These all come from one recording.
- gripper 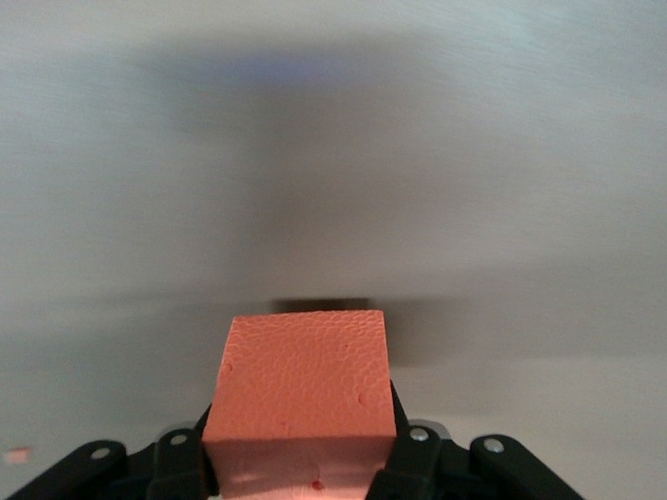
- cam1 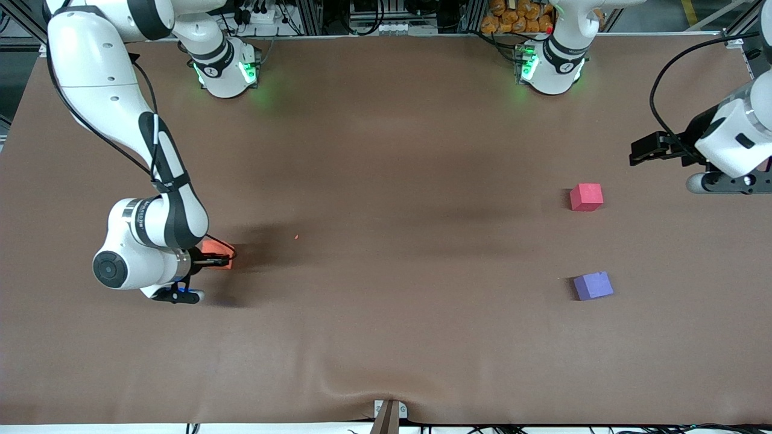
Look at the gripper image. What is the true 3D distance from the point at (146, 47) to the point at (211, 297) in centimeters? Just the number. 10
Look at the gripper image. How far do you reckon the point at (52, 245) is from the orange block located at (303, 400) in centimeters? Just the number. 13
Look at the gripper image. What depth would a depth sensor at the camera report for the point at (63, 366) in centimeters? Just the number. 20
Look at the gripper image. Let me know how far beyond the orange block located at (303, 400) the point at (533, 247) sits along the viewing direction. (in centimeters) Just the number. 3
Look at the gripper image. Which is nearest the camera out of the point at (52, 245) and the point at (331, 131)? point at (331, 131)
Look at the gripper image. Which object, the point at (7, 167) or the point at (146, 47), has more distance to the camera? point at (7, 167)
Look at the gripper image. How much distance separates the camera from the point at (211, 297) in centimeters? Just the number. 18
